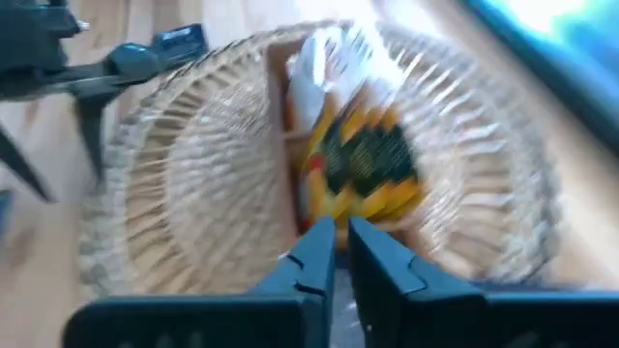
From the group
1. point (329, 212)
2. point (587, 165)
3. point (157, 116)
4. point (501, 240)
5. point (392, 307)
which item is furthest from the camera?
point (157, 116)

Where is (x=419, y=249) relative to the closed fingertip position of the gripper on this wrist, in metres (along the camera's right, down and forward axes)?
(0.048, 0.023, 0.067)

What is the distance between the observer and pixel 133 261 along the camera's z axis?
0.233m

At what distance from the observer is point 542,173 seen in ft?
0.778

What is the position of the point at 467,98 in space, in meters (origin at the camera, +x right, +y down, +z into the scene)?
(0.139, -0.070, 0.284)

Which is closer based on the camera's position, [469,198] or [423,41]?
[469,198]

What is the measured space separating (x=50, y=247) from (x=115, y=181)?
0.226 feet

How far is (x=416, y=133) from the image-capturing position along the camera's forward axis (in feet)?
0.882

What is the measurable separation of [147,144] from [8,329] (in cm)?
16.5

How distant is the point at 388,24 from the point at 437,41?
60mm

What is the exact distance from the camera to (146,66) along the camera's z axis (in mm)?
266

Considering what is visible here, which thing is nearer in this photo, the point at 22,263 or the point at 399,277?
the point at 399,277

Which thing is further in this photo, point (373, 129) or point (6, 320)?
point (6, 320)

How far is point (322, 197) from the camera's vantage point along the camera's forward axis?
0.615ft

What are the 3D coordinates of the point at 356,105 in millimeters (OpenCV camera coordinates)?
(26, -44, 196)

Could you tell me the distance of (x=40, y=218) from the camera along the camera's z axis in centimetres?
26.4

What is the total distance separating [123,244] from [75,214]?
6.2 cm

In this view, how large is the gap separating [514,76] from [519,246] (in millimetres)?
171

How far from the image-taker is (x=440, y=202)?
233mm

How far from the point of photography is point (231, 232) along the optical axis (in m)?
0.238

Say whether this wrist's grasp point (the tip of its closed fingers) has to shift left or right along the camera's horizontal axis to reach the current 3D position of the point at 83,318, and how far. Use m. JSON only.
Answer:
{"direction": "left", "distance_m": 0.036}

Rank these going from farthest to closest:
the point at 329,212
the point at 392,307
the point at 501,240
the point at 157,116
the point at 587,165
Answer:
the point at 157,116 > the point at 587,165 > the point at 501,240 > the point at 329,212 > the point at 392,307

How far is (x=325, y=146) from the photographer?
0.195m

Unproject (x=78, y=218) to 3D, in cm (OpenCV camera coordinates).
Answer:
(-19.5, 3.6, 25.7)

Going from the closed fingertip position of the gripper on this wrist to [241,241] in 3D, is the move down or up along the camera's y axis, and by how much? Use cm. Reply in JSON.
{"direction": "down", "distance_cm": 3.0}

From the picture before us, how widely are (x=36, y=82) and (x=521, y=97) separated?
390mm

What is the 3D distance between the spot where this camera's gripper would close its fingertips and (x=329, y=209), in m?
0.074
